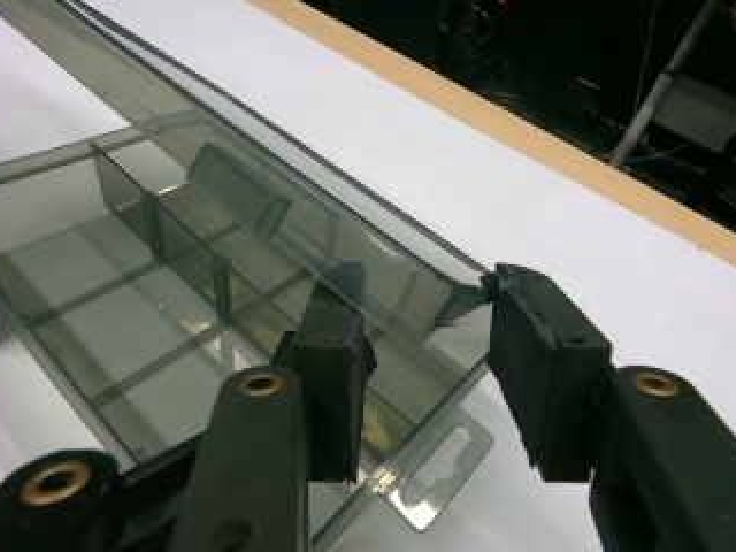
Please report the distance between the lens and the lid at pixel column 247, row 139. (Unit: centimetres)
It's about 11 centimetres away.
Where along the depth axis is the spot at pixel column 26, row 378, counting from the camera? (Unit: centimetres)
That's 19 centimetres.
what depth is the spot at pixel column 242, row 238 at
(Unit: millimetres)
Its depth is about 259 millimetres.
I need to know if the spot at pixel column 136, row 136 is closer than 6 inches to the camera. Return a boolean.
false
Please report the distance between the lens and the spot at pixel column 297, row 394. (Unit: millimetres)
Depth: 65 millimetres.
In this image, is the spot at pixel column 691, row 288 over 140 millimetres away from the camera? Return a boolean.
true
